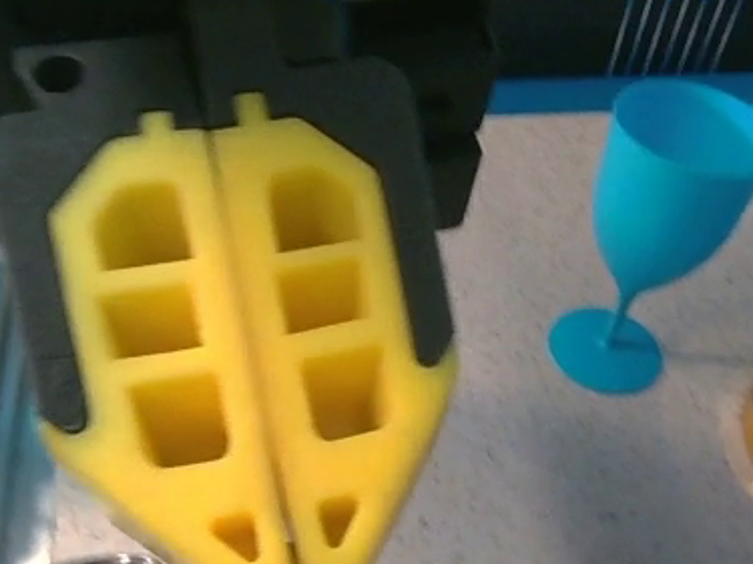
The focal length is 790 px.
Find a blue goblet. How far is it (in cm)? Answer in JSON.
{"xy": [665, 173], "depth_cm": 36.7}
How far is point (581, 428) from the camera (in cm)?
47.2
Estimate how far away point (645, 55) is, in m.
0.755
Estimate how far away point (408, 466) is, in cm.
9.8
